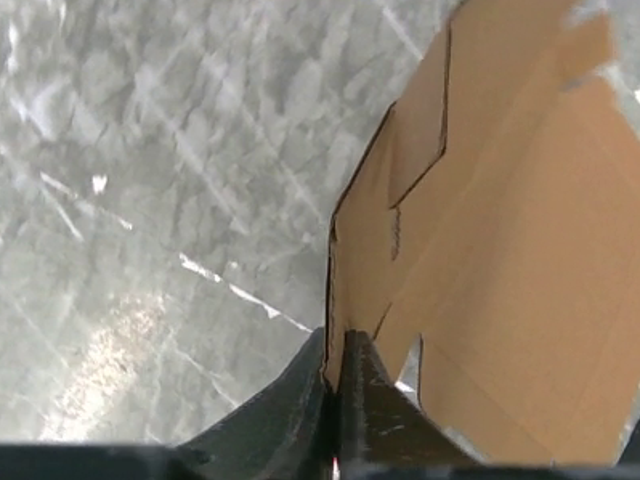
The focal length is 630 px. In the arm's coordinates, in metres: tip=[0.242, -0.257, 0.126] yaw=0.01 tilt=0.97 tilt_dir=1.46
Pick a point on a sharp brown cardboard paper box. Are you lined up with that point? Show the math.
Sharp brown cardboard paper box: at (504, 233)
Going straight down, the gripper lands at: (305, 332)
Gap right in the image ≈ 0.080 m
Gap up in the image ≈ 0.042 m
Image right, in the arm's axes = (cos(yaw), sin(yaw)) = (cos(0.01), sin(0.01)) = (1.000, 0.010)
Image up, in the arm's axes = (-sin(yaw), cos(yaw)) = (-0.010, 1.000)
Move = gap right * image right + gap up * image up = 0.080 * (1.000, 0.010) + 0.042 * (-0.010, 1.000) = (0.080, 0.043) m
Goal = tip + move = (0.242, -0.257) + (0.080, 0.043) = (0.322, -0.214) m
Distance to move = sqrt(0.080^2 + 0.043^2) = 0.091 m
Lined up (within 0.02 m)? 0.091 >= 0.02, so no
